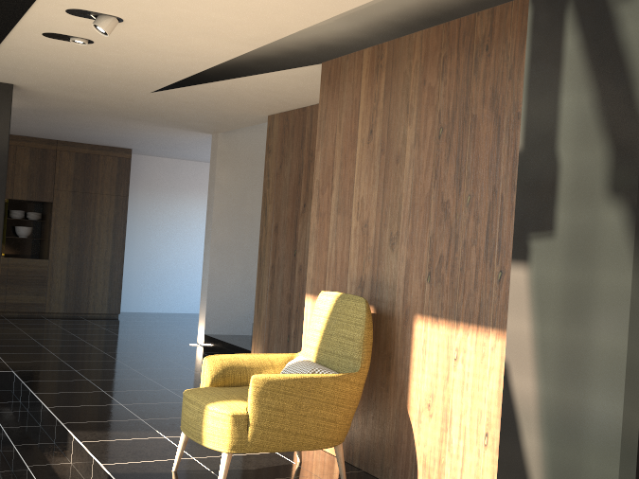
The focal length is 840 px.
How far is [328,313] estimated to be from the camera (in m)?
5.14

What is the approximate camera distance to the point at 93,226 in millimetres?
13305

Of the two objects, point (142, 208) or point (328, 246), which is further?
point (142, 208)

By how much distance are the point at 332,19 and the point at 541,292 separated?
5.49 m

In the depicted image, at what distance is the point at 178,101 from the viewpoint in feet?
27.5

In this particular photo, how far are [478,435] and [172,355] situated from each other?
5.99m

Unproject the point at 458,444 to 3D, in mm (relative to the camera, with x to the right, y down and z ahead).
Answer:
(733, 1079, 4388)

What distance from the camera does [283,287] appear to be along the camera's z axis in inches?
325

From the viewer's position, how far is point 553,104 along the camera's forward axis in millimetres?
826

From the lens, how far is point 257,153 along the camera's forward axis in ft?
35.6

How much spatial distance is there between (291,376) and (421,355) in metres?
0.76

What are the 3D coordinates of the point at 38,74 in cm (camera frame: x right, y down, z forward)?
(-245, -144, 745)

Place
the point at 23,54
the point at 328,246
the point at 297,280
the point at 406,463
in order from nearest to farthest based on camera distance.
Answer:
the point at 406,463, the point at 328,246, the point at 23,54, the point at 297,280

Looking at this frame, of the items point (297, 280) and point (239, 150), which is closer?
point (297, 280)

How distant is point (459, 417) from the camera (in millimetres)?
4395

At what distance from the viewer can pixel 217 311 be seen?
1070 centimetres

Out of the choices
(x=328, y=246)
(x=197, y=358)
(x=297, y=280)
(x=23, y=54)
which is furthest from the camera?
(x=197, y=358)

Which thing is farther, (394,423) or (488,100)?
(394,423)

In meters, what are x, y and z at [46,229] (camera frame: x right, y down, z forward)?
(-4.24, -0.15, 13.32)

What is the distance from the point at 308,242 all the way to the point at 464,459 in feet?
12.4

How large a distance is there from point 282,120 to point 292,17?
3.61m

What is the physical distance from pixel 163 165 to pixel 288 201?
692 centimetres

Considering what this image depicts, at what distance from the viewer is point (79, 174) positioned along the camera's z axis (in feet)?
43.3
